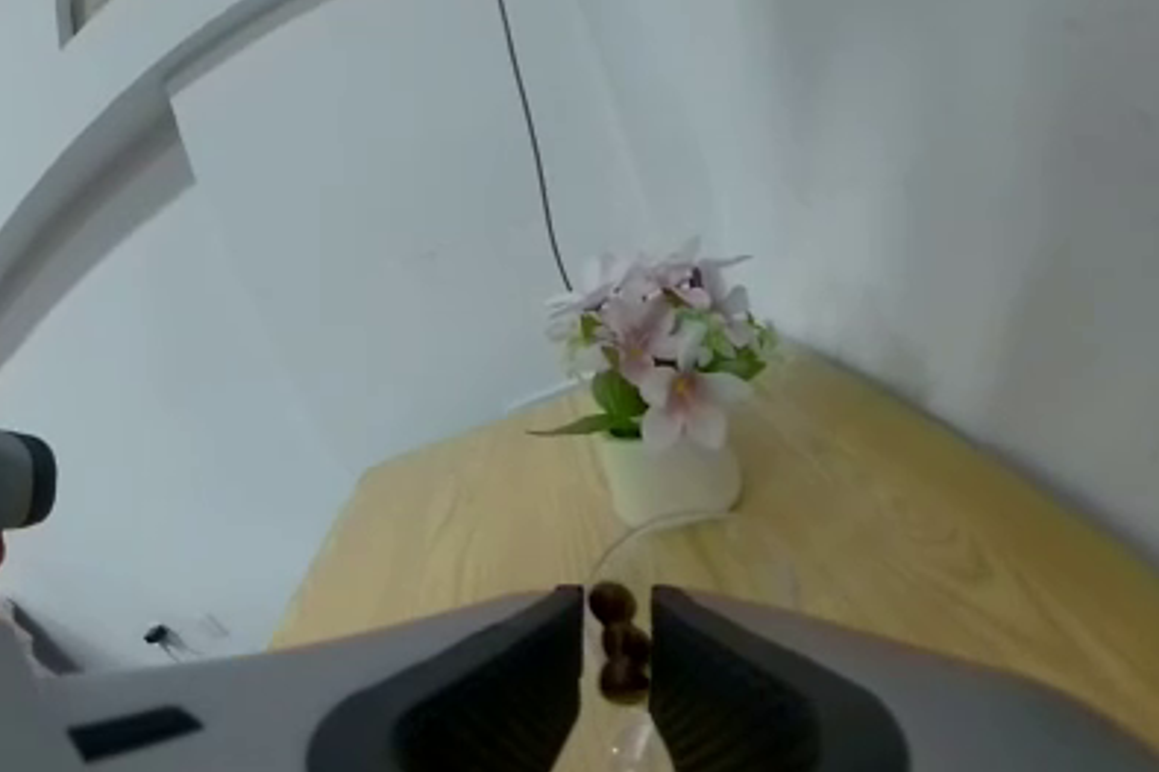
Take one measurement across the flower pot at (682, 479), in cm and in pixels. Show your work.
Real size ≈ 9.8 cm
Edge pixels: (608, 481), (740, 481)
Apparent size = 740 − 608 = 132 px
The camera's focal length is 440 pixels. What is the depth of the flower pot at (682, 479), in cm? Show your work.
Distance = focal length × real size ÷ apparent size = 440 × 9.8 ÷ 132 = 32.7 cm
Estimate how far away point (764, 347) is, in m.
0.292
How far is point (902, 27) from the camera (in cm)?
22.1
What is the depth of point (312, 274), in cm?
66.5
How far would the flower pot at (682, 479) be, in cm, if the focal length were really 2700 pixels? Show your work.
Distance = focal length × real size ÷ apparent size = 2700 × 9.8 ÷ 132 = 200.5 cm
